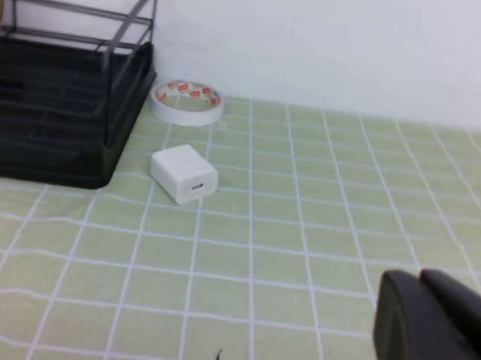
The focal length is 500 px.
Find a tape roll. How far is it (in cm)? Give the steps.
Pixel: (181, 102)
Endpoints: (151, 103), (223, 103)
Apparent size = 223 - 151 = 72 px
True size ~ 9.1 cm
Distance from the camera = focal length * true size / apparent size = 500 * 9.1 / 72 = 63.2 cm
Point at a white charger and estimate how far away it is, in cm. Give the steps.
Pixel: (189, 179)
Endpoints: (163, 150), (205, 195)
Apparent size = sqrt((205 - 163)**2 + (195 - 150)**2) = 62 px
True size ~ 6.2 cm
Distance from the camera = focal length * true size / apparent size = 500 * 6.2 / 62 = 50.0 cm
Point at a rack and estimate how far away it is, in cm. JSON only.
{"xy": [47, 101], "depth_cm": 57.5}
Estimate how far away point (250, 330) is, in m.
0.370
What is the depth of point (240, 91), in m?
0.705
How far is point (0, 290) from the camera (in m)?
0.370
